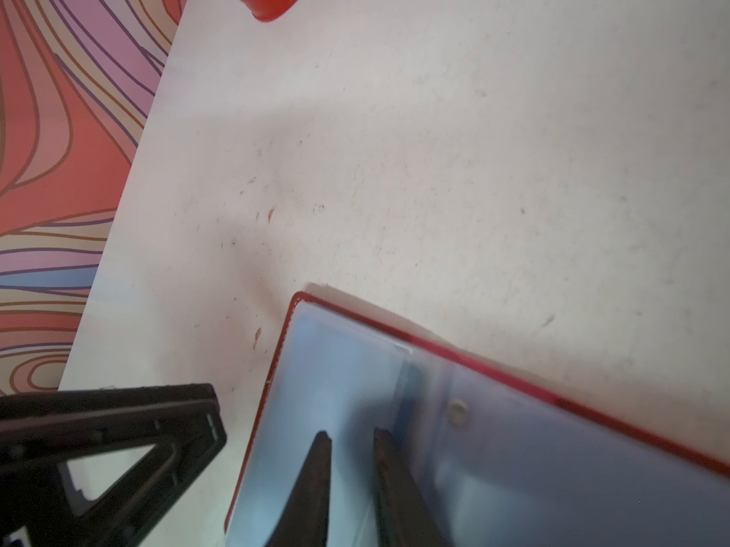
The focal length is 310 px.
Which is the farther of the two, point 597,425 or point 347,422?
point 347,422

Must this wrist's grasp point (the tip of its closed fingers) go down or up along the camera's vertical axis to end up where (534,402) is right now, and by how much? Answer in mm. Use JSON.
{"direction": "up", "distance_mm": 20}

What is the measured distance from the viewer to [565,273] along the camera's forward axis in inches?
3.48

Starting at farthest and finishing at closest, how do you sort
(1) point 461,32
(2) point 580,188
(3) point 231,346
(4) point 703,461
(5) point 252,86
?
1. (5) point 252,86
2. (3) point 231,346
3. (1) point 461,32
4. (2) point 580,188
5. (4) point 703,461

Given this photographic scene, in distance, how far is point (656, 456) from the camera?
0.068 metres

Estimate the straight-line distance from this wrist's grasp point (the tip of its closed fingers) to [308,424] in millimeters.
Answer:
30

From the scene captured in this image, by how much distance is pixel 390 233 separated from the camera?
0.406 ft

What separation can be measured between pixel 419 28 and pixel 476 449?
15.6 cm

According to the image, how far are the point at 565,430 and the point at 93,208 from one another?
514mm

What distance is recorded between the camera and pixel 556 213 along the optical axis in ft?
0.303

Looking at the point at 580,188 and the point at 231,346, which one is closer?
the point at 580,188

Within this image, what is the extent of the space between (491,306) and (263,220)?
0.132m

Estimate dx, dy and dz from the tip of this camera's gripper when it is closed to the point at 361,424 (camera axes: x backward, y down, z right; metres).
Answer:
(-0.011, -0.002, 0.002)

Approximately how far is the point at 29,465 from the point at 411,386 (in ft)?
0.346

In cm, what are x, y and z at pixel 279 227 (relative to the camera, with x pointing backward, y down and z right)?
(-16.5, -2.3, -4.7)

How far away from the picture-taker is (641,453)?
0.069 meters

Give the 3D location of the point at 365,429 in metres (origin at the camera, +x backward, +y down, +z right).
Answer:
(-0.105, 0.050, 0.000)

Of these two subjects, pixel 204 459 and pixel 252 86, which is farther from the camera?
pixel 252 86

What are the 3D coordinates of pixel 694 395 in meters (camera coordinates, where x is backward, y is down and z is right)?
(-0.071, 0.025, 0.072)

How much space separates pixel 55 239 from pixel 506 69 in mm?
495

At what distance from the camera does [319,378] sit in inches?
4.71

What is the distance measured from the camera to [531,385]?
0.087 metres

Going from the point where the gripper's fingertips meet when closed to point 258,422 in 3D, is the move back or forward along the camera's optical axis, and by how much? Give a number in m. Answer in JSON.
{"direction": "forward", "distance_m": 0.040}

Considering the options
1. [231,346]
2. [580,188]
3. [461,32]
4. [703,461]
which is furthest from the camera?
[231,346]

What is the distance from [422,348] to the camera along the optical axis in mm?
103

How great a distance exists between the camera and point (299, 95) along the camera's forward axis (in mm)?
180

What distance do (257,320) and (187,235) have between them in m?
0.116
